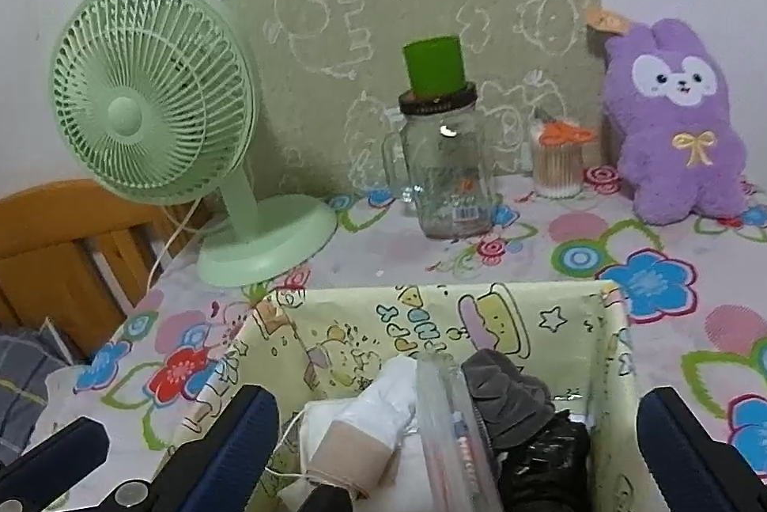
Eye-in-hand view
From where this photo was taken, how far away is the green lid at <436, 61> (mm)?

About 390 mm.

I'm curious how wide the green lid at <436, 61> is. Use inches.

Something like 1.9 in.

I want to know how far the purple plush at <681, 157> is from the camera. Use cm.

That's 40.6 cm.

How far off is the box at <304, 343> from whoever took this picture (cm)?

27.6 cm or so.

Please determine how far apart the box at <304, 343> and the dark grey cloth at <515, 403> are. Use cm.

Around 12.9 cm.

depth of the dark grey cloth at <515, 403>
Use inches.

I'd say 9.0 in.

